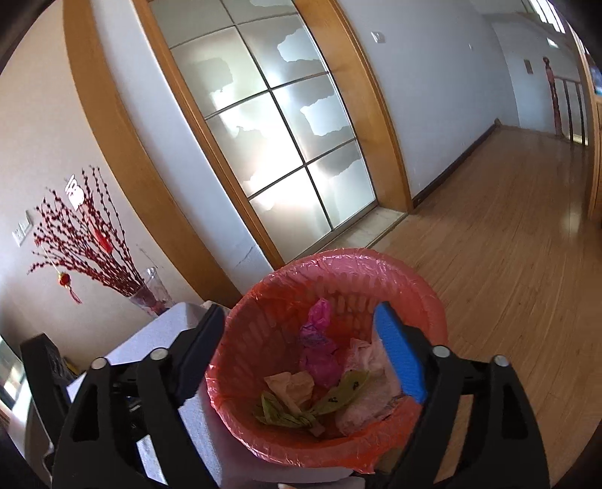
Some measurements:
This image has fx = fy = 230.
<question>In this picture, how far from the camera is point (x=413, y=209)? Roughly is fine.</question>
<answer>151 centimetres, roughly.</answer>
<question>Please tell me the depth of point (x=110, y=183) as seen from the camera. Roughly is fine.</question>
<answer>Roughly 66 centimetres from the viewpoint.</answer>
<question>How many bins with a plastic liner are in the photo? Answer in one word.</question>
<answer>One</answer>
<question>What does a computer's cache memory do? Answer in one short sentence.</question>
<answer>It keeps frequently used data close at hand so the processor can get it quickly.</answer>
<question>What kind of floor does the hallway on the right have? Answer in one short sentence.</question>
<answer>The hallway has a brown wood-look floor.</answer>
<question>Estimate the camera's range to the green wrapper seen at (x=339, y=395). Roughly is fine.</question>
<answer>About 29 centimetres.</answer>
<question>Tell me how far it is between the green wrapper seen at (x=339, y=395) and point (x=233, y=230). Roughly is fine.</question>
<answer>I'd say 82 centimetres.</answer>
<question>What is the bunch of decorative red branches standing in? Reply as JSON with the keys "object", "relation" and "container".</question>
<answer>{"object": "red branches", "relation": "in", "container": "glass vase"}</answer>
